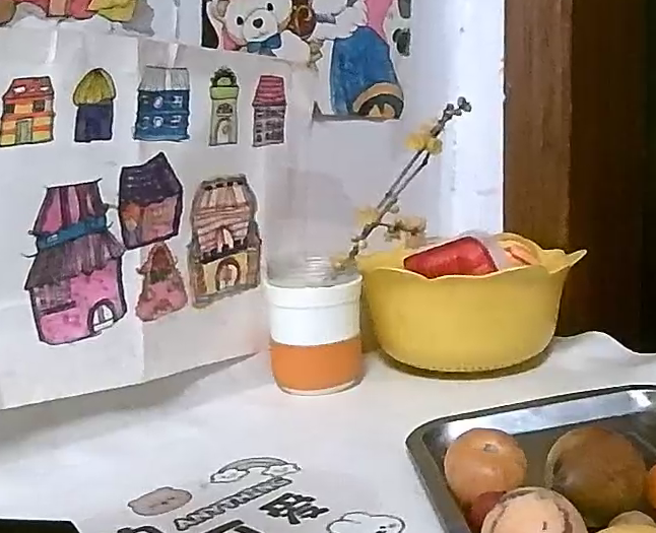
how far behind the spot at x=109, y=79, depth-wise, is the spot at x=296, y=327?
Answer:
9.1 cm
How much more distant from the viewpoint is the spot at x=243, y=119 than the spot at x=533, y=455?
Answer:
17.5 cm
The spot at x=109, y=79 is how far from the spot at x=230, y=307?
Answer:
21.6 cm
